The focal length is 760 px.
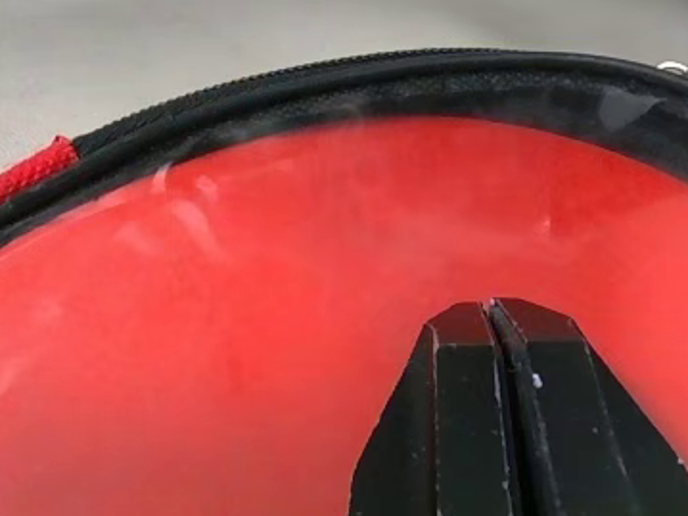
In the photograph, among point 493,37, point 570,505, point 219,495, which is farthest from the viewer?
point 493,37

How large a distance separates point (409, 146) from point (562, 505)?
0.069 m

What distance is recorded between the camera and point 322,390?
0.102m

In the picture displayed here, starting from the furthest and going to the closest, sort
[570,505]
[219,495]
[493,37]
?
[493,37]
[219,495]
[570,505]

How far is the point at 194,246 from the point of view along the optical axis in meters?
0.111

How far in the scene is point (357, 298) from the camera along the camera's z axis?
11.1cm

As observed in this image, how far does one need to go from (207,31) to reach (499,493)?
13.3 cm

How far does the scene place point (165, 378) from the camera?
10.4 centimetres

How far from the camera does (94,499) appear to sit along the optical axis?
0.316ft

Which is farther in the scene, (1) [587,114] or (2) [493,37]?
(2) [493,37]

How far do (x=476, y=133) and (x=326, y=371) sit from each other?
0.045 metres

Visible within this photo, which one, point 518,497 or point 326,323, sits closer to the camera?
point 518,497

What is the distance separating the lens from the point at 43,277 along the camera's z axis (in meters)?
0.107

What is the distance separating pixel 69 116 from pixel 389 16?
0.071 m

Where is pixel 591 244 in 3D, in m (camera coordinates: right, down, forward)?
(0.039, -0.002, 0.115)

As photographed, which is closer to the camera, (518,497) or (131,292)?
(518,497)

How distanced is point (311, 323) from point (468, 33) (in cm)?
8.6

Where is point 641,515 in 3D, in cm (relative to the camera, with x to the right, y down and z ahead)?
(2.4, 2.1, 6.0)

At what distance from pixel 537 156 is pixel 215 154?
0.166 ft

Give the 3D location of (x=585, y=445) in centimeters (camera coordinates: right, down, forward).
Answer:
(2.1, 1.7, 6.6)

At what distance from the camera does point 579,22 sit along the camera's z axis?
0.162 metres

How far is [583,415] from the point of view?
0.068m

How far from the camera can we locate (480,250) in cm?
11.7
